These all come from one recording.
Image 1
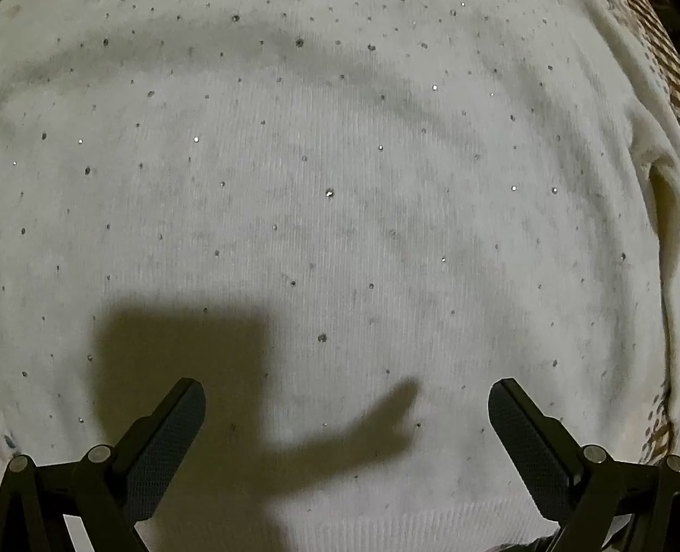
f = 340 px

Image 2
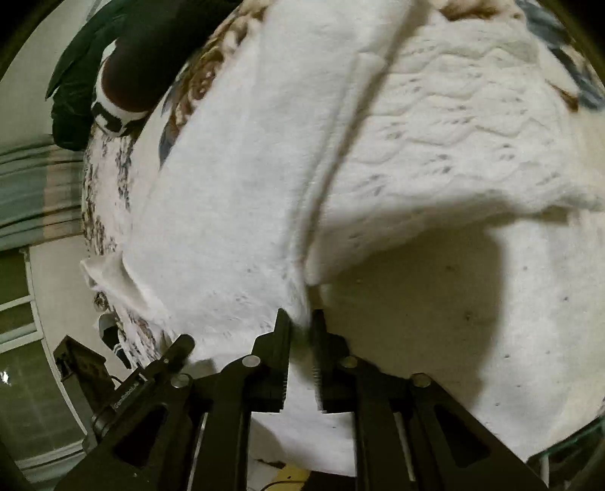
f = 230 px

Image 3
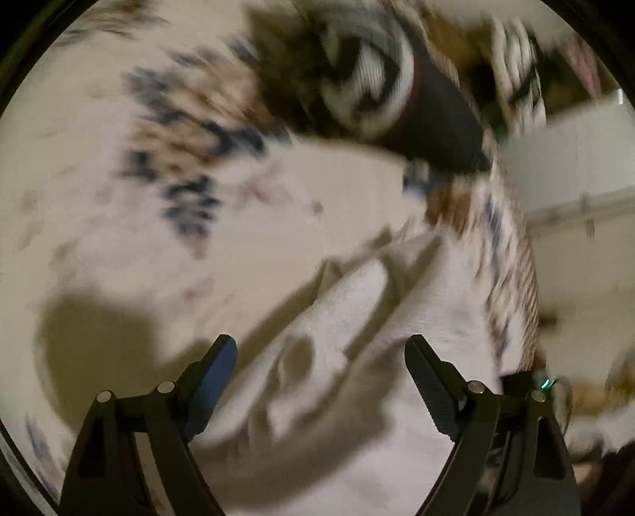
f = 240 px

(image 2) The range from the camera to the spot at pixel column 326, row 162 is 10.8 centimeters.
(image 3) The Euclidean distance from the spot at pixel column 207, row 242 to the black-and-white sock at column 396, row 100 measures 18.5 centimeters.
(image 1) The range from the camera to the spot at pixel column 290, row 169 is 16.2 centimeters.
